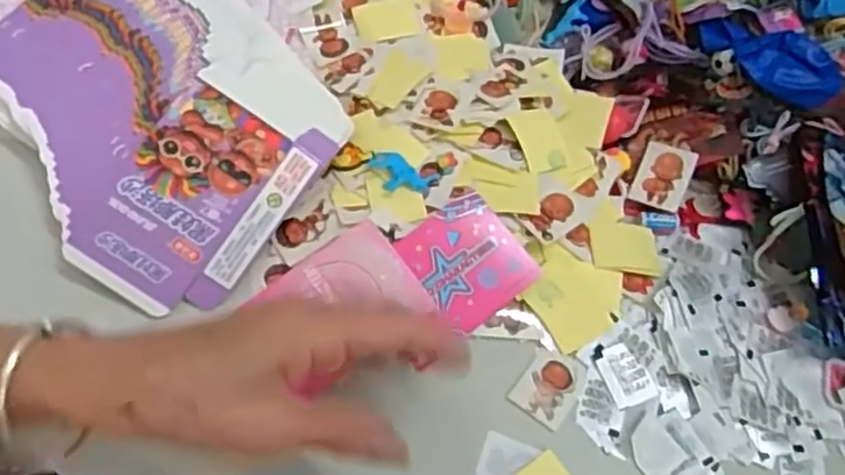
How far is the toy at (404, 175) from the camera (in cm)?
42.7
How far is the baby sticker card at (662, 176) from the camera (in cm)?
45.6
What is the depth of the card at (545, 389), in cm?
39.7
